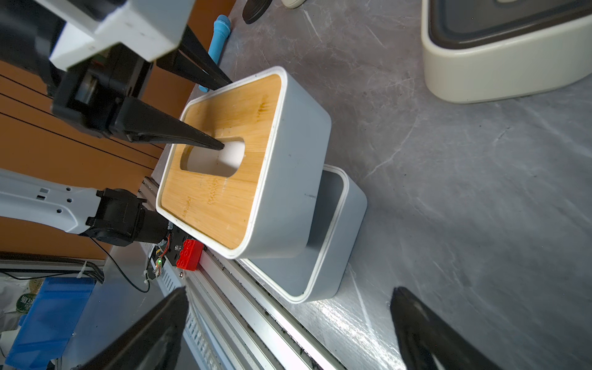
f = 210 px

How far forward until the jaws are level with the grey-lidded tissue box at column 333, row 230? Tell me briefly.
About 88 mm.
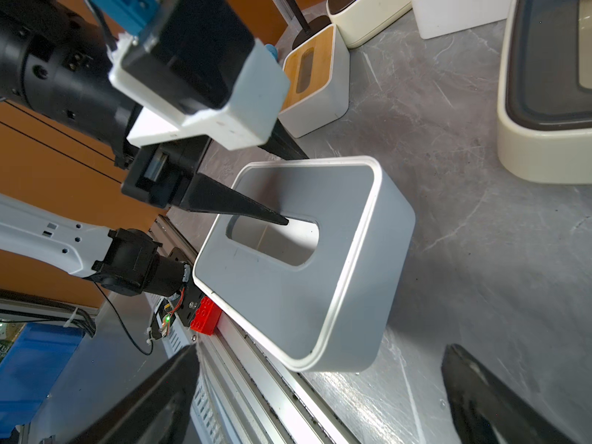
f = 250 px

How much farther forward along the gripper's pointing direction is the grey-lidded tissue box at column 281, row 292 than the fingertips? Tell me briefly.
Looks like 63 mm.
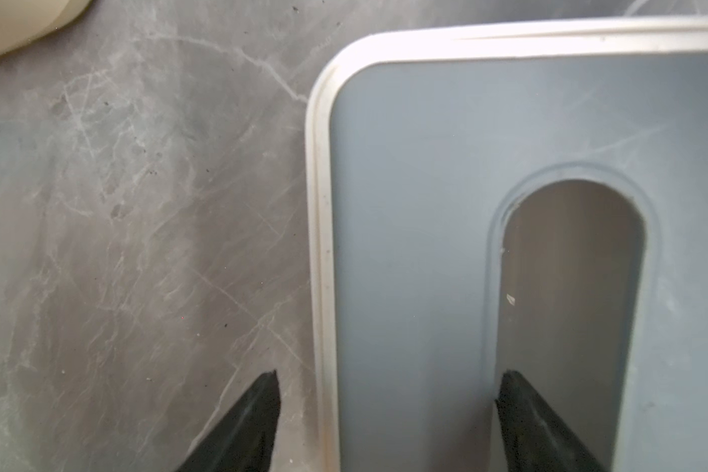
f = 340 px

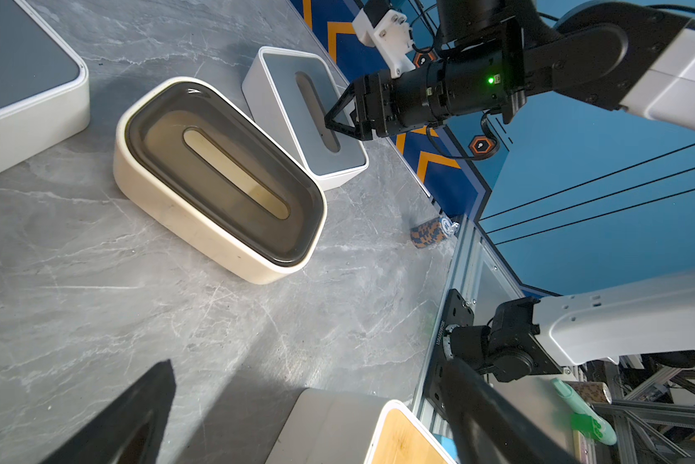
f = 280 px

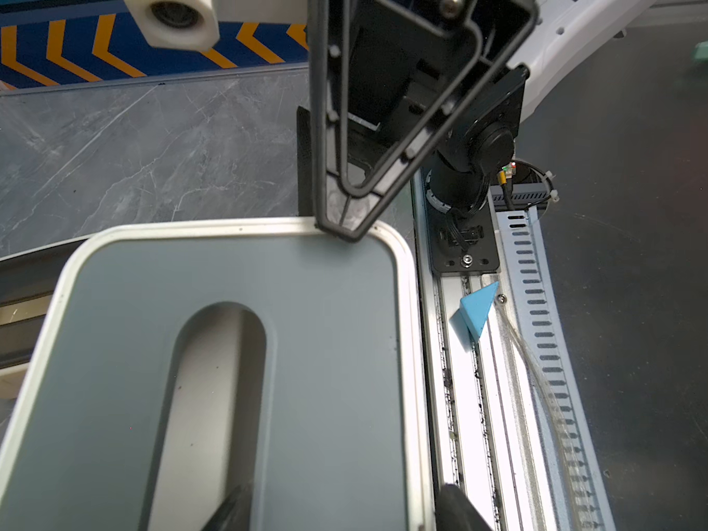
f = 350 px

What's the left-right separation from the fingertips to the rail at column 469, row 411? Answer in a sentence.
It comes to 113 mm to the right.
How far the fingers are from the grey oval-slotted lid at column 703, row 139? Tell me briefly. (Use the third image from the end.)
95 mm.
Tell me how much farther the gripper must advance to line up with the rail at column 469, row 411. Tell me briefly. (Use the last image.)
Estimated 187 mm.
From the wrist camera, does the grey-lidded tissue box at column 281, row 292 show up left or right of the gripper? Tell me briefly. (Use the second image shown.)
left
